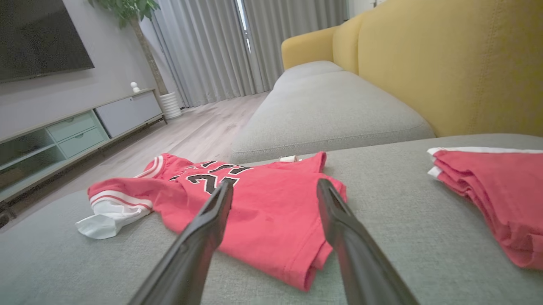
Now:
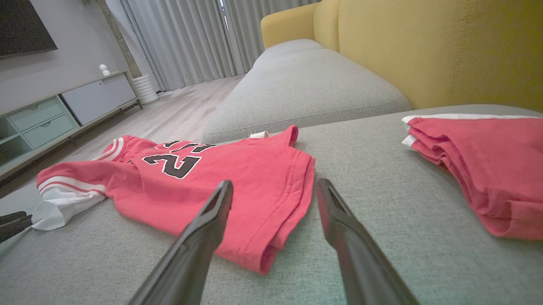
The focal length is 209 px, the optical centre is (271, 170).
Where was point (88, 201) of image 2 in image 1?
[137, 215]
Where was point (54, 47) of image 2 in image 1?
[91, 66]
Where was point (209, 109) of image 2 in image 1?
[230, 126]
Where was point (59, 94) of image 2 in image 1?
[94, 108]
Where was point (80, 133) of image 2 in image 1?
[109, 144]
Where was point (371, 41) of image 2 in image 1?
[392, 67]
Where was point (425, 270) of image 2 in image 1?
[453, 295]
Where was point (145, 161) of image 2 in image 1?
[189, 180]
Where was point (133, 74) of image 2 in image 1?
[161, 92]
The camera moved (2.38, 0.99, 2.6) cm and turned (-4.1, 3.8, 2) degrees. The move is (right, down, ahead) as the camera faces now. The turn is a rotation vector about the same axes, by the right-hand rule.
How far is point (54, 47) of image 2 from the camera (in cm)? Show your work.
Match in image 1: (91, 66)
Lens distortion: too large to triangulate
Estimated depth: about 193.9 cm
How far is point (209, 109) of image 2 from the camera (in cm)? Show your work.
Match in image 1: (230, 126)
Lens distortion: small
Without the rotation = (230, 126) rotated by (4.1, -3.8, -2) degrees = (213, 111)
Disparity in x = 213 - 209 = 4 px, too small to triangulate
Estimated depth: about 201.6 cm
